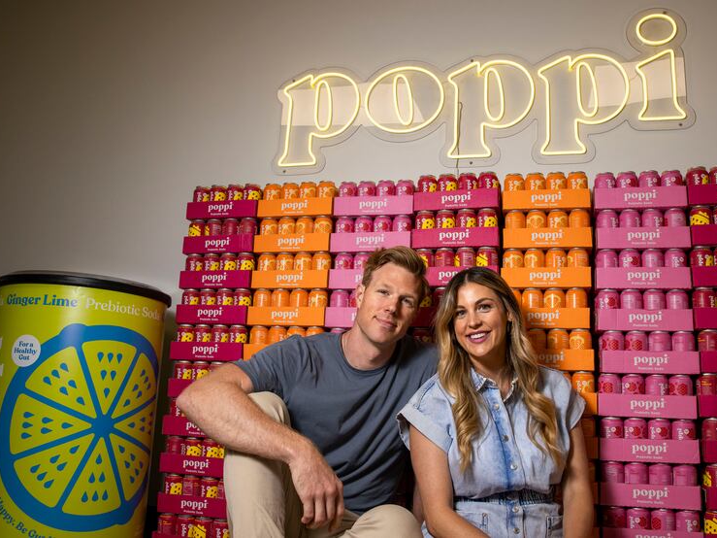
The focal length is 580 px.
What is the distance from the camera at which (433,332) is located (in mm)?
2395

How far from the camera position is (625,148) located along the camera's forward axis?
9.10ft

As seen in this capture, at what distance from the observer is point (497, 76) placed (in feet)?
9.70

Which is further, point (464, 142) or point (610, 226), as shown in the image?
point (464, 142)

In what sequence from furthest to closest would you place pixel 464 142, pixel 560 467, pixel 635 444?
pixel 464 142, pixel 635 444, pixel 560 467

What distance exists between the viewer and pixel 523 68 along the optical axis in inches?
115

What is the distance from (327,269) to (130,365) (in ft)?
3.20

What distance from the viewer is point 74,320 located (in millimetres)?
2532

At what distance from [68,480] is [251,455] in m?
1.20

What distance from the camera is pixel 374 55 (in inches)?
127

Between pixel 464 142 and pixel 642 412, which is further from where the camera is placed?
pixel 464 142

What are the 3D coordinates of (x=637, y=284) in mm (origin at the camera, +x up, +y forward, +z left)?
(-59, 2252, -1090)

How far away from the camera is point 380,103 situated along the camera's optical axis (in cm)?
313

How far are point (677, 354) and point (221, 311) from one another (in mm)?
1905

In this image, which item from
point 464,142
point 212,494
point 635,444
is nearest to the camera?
point 635,444

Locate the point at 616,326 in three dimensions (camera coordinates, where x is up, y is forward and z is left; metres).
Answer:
(-0.22, 2.24, -1.00)

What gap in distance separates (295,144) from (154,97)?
102cm

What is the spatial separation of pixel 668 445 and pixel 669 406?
0.14 meters

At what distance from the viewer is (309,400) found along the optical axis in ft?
6.69

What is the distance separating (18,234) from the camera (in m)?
3.63

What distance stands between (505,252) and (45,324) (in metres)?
1.97

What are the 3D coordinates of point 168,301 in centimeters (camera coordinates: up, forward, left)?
(-16, 288, 93)

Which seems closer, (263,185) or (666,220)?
(666,220)
